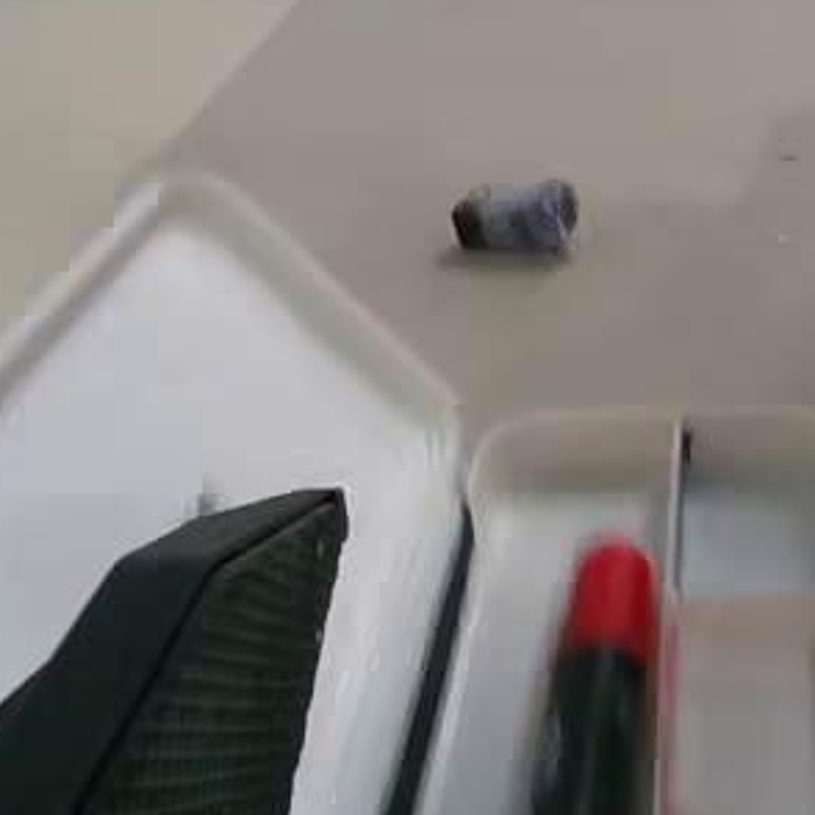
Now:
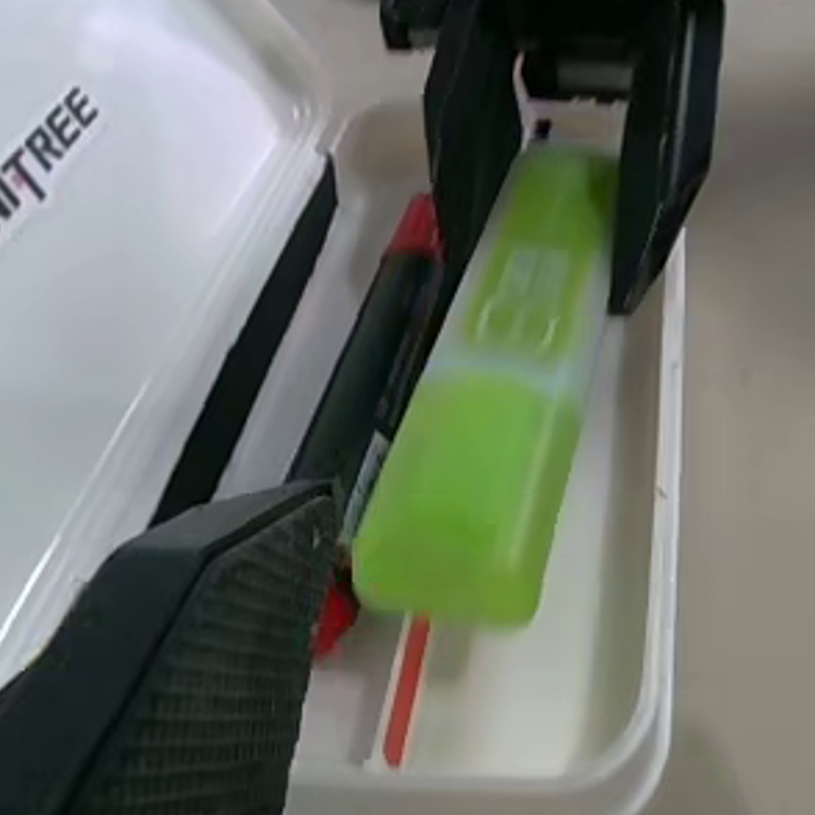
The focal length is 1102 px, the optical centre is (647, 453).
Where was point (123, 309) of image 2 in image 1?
hidden
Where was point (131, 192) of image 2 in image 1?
hidden
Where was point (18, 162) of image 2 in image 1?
hidden
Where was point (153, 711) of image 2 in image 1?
on the gripper
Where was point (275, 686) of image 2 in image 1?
on the gripper
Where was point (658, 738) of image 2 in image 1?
out of view
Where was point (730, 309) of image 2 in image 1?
out of view
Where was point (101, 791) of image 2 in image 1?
on the gripper
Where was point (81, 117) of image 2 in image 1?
hidden
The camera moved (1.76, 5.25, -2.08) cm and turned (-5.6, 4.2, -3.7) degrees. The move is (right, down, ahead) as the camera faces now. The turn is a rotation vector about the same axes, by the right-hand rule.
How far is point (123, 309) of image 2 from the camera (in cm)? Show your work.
In image 1: hidden, so can't triangulate
Estimated depth ≈ 19.8 cm
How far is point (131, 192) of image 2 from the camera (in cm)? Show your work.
In image 1: hidden, so can't triangulate
Estimated depth ≈ 21.0 cm
